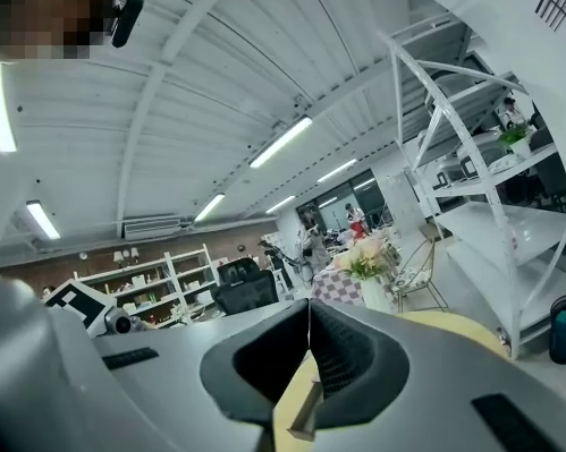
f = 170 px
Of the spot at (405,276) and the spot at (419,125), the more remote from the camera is the spot at (419,125).
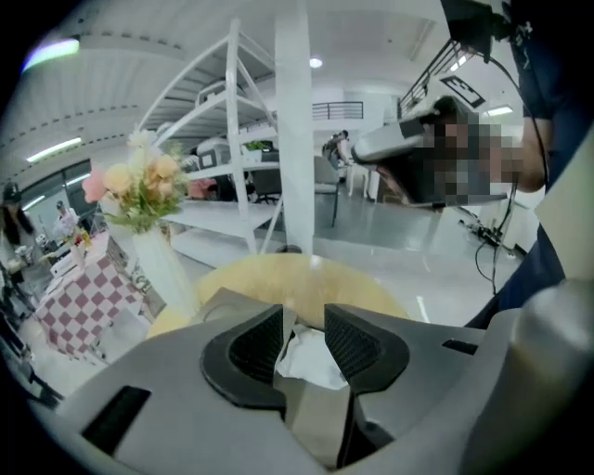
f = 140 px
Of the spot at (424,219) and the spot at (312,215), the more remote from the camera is the spot at (424,219).
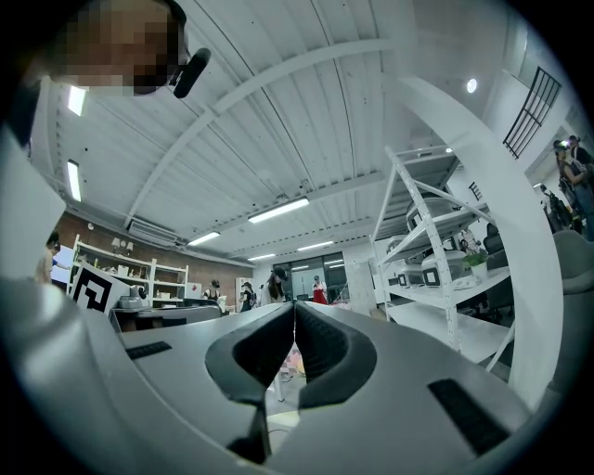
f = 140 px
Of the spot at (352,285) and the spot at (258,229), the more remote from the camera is the spot at (352,285).
